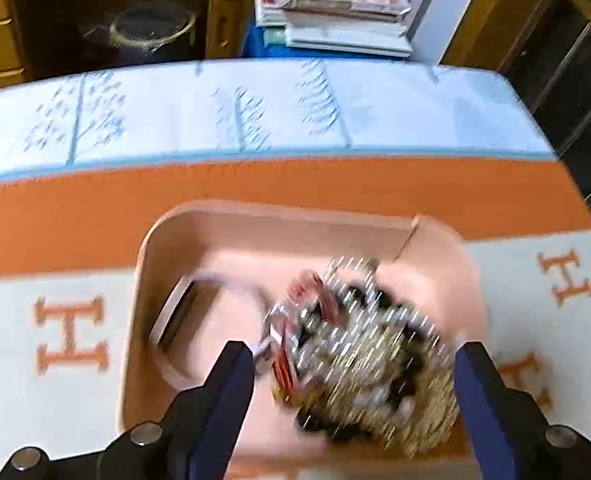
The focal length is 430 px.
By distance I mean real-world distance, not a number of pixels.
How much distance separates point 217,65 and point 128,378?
0.903 ft

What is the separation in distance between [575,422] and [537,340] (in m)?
0.07

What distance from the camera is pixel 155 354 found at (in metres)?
0.20

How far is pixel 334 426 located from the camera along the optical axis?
0.662 feet

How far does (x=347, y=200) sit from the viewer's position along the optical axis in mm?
294

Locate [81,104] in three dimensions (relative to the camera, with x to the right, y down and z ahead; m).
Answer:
(-0.176, -0.108, 0.307)

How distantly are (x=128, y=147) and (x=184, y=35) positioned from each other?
921 millimetres

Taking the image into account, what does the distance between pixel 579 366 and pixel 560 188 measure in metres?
0.17

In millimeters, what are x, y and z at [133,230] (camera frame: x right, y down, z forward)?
(-102, -6, 258)

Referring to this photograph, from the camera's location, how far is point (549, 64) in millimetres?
672

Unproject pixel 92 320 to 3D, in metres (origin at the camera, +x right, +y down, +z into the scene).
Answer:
(-0.118, 0.045, 0.226)

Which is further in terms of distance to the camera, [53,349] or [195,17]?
[195,17]

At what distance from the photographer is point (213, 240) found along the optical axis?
248 millimetres

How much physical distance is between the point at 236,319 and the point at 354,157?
0.498 feet

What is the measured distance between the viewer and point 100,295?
0.769 ft

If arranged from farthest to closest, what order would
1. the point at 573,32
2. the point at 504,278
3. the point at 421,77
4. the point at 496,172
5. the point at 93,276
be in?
the point at 573,32 > the point at 421,77 > the point at 496,172 > the point at 504,278 > the point at 93,276

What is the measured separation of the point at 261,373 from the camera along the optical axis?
221mm

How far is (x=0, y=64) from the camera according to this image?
85.9 cm

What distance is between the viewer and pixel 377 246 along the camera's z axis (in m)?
0.25

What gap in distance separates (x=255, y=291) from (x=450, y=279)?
0.373 feet

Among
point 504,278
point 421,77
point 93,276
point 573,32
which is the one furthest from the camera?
point 573,32

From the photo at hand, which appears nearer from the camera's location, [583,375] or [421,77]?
[583,375]

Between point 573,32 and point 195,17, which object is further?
point 195,17
